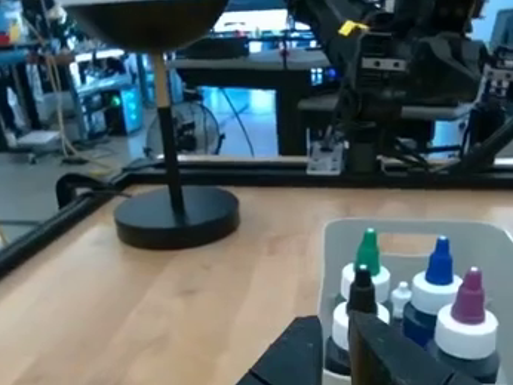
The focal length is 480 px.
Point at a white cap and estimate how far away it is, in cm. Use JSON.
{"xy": [464, 341], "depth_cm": 22.6}
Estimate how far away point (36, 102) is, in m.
4.496
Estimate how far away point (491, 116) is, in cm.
79.6
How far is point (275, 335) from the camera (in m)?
0.399
